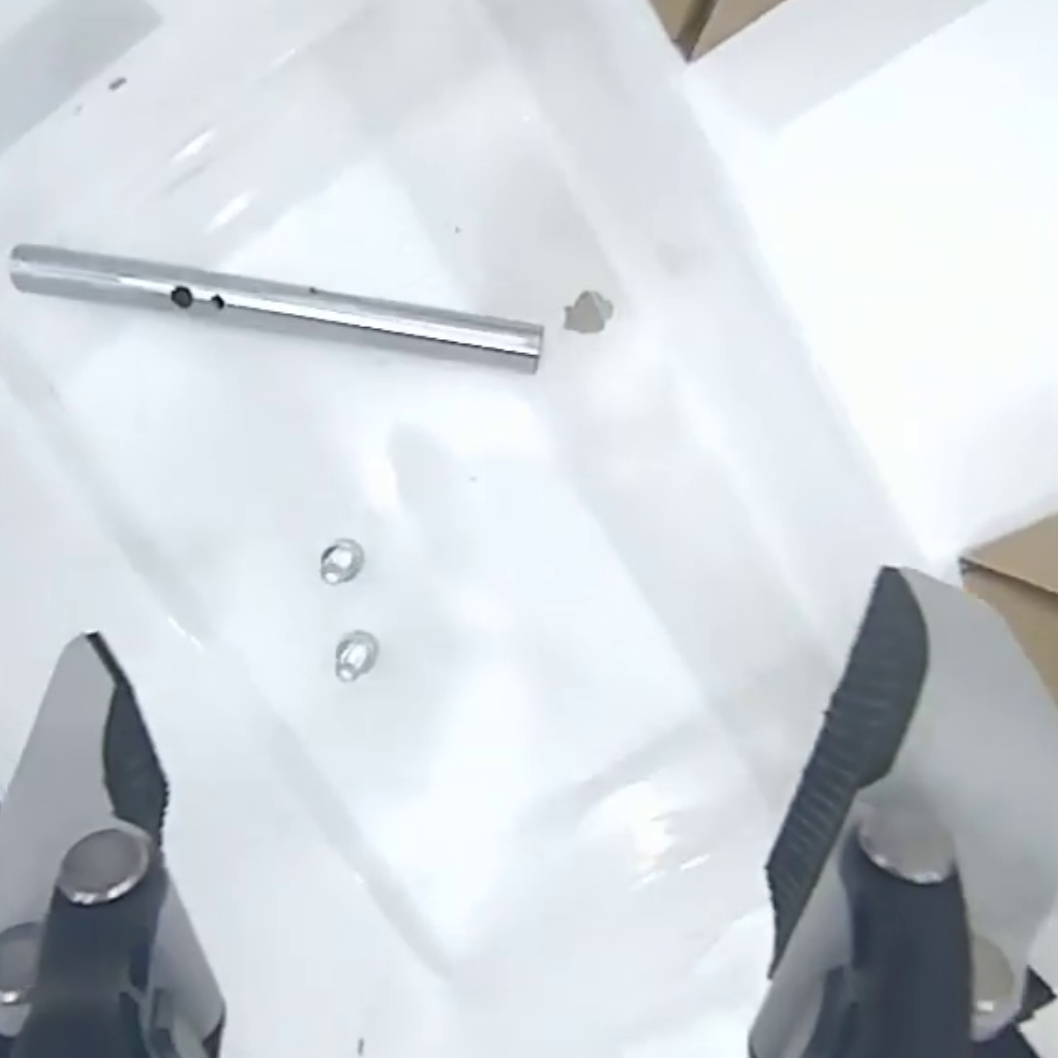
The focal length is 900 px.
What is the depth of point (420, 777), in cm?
29.9
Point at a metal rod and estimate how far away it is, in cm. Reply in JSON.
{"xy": [43, 271], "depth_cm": 26.2}
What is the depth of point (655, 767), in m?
0.30
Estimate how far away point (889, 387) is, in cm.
26.6
